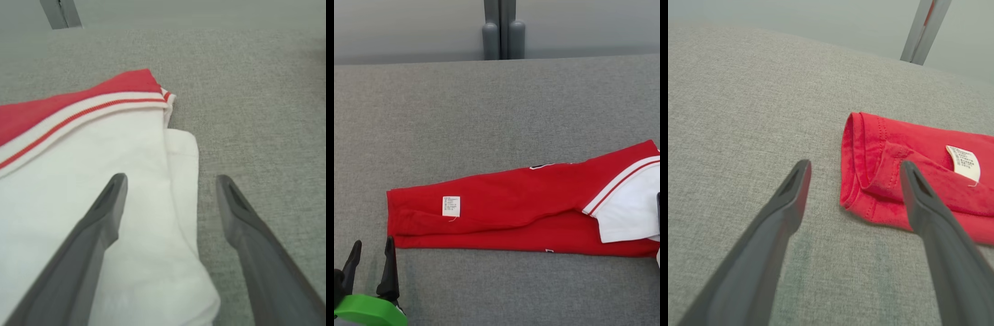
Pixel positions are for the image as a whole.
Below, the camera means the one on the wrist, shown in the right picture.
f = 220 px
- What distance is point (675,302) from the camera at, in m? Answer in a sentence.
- The estimated depth of point (675,302) from the camera is 0.116 metres.
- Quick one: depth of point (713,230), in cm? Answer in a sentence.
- Along the camera's viewing axis, point (713,230) is 13.8 centimetres out.
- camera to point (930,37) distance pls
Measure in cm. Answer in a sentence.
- The estimated depth of point (930,37) from the camera is 58.9 centimetres.
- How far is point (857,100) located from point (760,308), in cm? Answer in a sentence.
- The direct distance between point (857,100) and point (760,308) works out to 21.4 centimetres.
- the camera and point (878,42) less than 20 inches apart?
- no
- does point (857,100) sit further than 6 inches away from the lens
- yes
